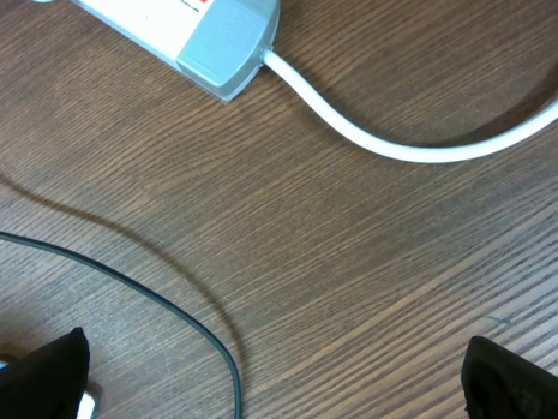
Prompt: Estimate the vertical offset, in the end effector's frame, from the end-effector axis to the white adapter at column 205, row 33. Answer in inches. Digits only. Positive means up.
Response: 2.8

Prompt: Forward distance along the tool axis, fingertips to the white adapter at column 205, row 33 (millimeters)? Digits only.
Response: 145

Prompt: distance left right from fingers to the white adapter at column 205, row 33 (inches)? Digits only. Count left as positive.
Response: 1.4

